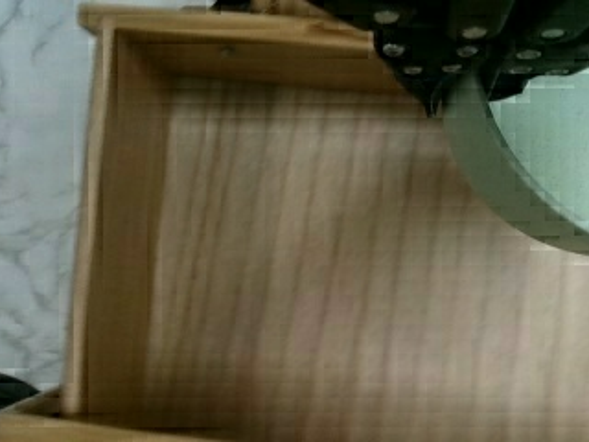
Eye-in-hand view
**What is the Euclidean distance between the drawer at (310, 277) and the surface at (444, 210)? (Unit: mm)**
95 millimeters

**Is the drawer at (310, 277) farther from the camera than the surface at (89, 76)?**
nope

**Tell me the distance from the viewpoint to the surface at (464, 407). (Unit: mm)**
344 millimeters

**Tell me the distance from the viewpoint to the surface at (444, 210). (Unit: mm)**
352 millimeters

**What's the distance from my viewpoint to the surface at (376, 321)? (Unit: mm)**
356 millimeters

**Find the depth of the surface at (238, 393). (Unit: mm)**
365 millimeters

